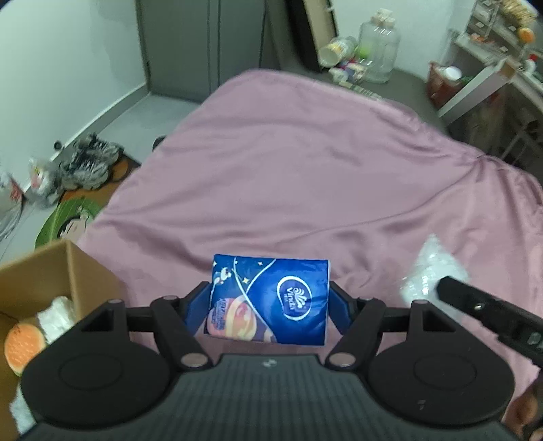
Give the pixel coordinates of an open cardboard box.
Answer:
(51, 271)

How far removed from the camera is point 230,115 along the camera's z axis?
35.6cm

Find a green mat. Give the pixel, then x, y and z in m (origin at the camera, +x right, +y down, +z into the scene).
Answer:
[68,221], at (-0.768, -0.021, 0.745)

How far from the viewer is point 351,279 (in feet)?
0.79

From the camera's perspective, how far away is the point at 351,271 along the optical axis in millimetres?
245

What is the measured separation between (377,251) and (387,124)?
246 millimetres

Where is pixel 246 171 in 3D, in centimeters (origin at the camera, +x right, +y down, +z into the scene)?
(-2.7, -6.7, 30.1)

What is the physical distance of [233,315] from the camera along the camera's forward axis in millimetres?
121

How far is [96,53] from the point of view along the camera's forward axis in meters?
0.77

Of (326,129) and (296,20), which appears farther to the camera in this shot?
(296,20)

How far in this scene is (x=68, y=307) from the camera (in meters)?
0.17

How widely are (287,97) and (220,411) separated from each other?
435 millimetres

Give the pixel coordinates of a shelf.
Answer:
[492, 68]

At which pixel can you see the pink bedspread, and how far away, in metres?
(305,176), 0.303 metres

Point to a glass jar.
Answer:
(378,51)

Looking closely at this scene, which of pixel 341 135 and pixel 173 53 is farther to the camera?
pixel 173 53

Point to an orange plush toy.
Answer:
(22, 343)

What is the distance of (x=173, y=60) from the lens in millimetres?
1043

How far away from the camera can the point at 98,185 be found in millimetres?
831

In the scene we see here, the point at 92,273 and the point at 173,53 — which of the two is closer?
the point at 92,273

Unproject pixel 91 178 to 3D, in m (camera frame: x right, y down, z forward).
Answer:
(-0.688, -0.188, 0.796)

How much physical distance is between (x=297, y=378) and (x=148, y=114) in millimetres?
1405
